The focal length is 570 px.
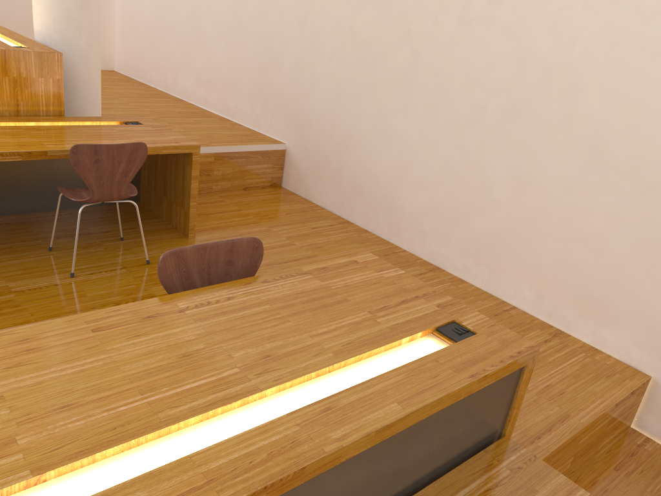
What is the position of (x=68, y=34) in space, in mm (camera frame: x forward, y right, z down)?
(3841, -1761, -1431)

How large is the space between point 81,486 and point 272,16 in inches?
172

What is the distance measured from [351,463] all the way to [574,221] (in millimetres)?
2253

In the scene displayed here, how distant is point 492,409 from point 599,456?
1.39 m

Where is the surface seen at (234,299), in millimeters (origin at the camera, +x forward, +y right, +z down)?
(1730, -290, 155)

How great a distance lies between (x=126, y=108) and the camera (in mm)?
5229

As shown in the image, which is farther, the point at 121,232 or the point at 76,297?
the point at 121,232

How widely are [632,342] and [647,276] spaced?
359 millimetres

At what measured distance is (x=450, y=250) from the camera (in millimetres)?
3701

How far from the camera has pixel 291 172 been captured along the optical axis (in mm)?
4838

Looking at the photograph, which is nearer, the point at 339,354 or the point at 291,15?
the point at 339,354

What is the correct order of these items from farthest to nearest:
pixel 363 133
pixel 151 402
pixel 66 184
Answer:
pixel 363 133, pixel 66 184, pixel 151 402

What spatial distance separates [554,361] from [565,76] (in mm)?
1467

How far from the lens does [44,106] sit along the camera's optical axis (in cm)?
351

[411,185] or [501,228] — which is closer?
[501,228]

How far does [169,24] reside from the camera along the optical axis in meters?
6.04

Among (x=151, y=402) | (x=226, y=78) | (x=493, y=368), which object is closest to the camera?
(x=151, y=402)

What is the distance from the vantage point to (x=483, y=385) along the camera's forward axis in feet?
5.13

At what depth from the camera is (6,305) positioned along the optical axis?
2620 millimetres

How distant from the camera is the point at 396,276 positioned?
6.75 feet

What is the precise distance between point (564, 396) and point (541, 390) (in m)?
0.10

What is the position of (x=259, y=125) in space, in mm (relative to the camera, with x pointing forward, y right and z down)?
(5089, -634, -1087)

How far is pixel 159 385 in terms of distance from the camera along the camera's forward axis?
1.31m
